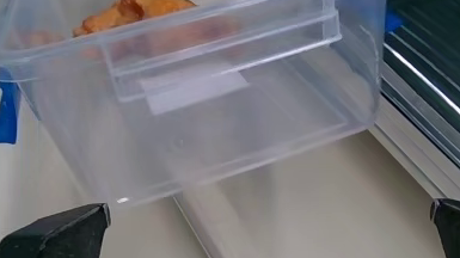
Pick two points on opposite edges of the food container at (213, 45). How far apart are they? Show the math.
Actual size ≈ 14.1 cm
Opposite edges: (18, 85), (385, 11)
Size in the image = √((385 − 18)² + (85 − 11)²) = 374 px
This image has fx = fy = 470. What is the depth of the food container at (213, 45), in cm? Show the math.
Depth = focal length × actual size / size in the image = 470 × 14.1 / 374 = 17.7 cm
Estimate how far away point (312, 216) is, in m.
0.270
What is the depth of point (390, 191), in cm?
28.3
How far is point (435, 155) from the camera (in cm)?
25.5
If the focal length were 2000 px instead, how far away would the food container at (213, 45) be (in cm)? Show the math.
Depth = focal length × actual size / size in the image = 2000 × 14.1 / 374 = 75.4 cm
